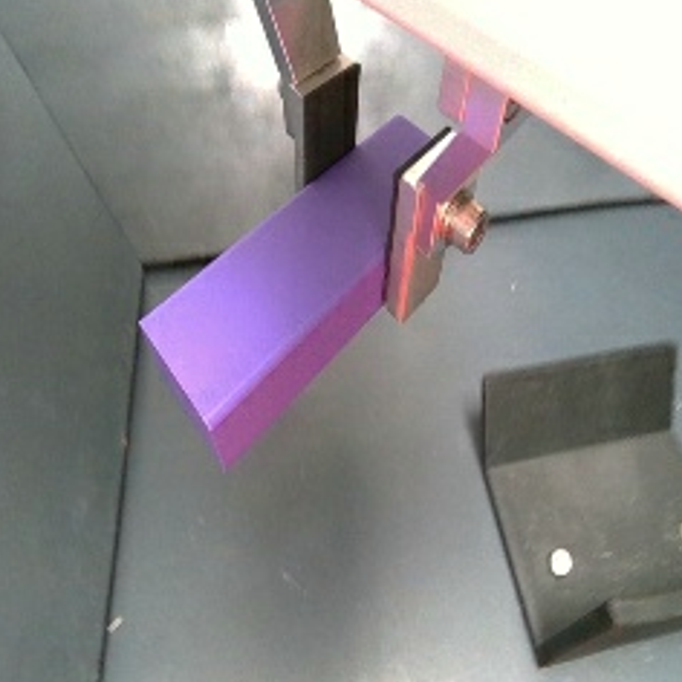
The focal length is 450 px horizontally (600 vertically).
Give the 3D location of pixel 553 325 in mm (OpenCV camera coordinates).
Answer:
(148, -8, 315)

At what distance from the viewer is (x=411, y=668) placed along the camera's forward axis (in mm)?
218

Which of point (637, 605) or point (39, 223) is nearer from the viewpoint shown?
point (637, 605)

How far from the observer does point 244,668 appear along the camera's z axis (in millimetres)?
216

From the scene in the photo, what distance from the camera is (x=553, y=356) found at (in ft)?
0.99

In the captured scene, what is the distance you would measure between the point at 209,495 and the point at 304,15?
0.625 feet

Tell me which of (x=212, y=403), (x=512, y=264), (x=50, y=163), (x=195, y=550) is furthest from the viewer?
(x=512, y=264)

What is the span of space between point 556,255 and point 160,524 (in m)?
0.31

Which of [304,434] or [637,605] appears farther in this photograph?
[304,434]

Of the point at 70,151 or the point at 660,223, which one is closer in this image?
the point at 70,151

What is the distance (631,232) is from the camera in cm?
35.9

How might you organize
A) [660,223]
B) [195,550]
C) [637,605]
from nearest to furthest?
[637,605], [195,550], [660,223]

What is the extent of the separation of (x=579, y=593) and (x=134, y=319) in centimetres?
28.6

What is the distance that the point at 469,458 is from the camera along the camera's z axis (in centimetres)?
26.8

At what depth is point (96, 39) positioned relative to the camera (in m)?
0.30

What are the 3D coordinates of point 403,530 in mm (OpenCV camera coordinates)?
(34, 78, 248)

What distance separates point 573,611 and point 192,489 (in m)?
0.21

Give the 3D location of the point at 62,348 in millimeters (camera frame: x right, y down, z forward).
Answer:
(-154, 3, 247)

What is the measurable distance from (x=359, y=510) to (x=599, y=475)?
0.14 meters

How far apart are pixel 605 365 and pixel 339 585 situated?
17.5cm

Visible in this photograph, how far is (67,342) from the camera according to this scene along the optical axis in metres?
0.25

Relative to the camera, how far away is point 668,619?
6.97 inches

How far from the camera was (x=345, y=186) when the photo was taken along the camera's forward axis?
0.566ft
